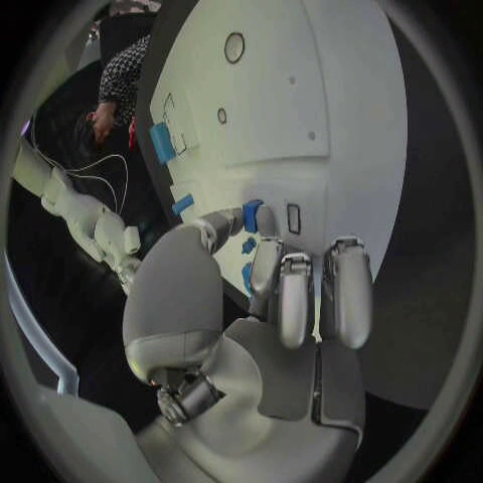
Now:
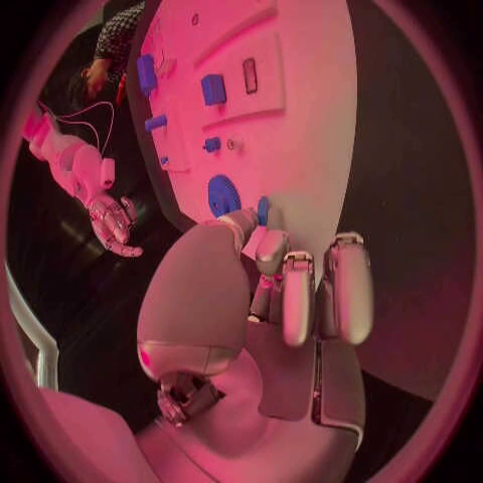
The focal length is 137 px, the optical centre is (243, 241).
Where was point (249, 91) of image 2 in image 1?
[291, 228]
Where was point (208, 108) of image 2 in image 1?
hidden
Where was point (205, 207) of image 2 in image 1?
[237, 276]
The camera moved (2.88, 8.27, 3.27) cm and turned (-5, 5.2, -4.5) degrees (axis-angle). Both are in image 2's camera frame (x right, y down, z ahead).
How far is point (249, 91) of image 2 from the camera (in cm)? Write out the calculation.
Match in image 1: (291, 228)
Lens distortion: too large to triangulate
Depth by eye ≈ 8.7 cm
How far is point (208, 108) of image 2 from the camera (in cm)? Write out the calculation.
Match in image 1: hidden, so can't triangulate
Depth by eye ≈ 12.2 cm
